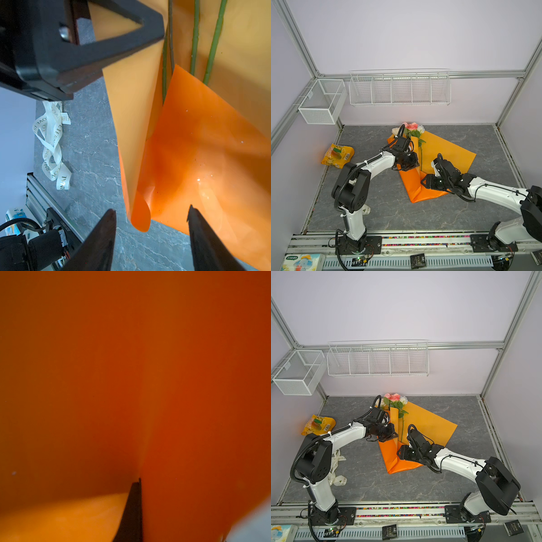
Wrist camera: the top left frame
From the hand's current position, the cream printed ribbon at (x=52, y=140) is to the left.
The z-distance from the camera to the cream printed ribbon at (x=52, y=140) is 39 cm.
